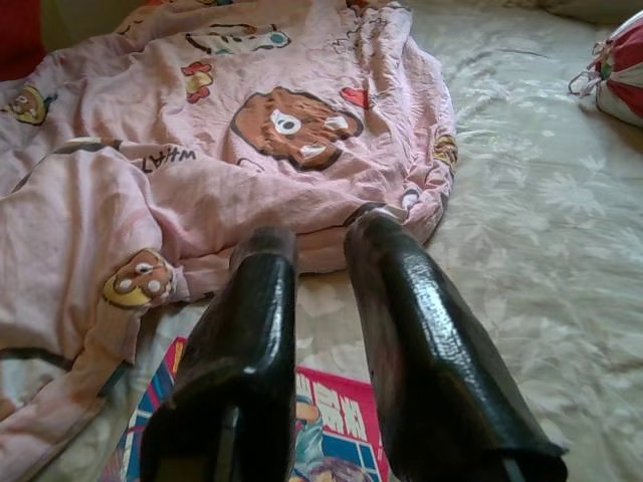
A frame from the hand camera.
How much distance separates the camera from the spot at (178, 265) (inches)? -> Somewhere near 16.5 in.
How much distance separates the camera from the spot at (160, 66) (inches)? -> Somewhere near 28.5 in.
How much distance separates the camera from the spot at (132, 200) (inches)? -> Somewhere near 15.6 in.
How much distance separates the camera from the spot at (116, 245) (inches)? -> Somewhere near 14.3 in.
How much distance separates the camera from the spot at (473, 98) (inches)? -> Somewhere near 29.9 in.
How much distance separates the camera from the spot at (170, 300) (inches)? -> Somewhere near 16.0 in.
